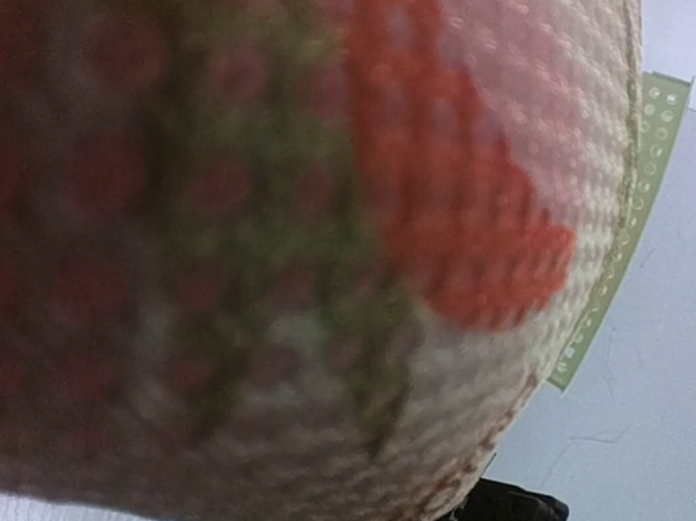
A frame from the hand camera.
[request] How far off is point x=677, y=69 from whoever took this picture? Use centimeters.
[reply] Looks like 59.4 centimeters.
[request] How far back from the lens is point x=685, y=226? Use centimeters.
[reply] Approximately 66.6 centimeters.
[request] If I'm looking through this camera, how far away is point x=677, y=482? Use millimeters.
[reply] 595 millimeters from the camera.
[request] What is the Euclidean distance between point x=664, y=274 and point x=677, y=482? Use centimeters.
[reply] I'd say 37.0 centimeters.
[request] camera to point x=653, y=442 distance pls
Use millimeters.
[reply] Looks like 635 millimeters.
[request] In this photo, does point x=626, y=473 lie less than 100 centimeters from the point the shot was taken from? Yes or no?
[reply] yes
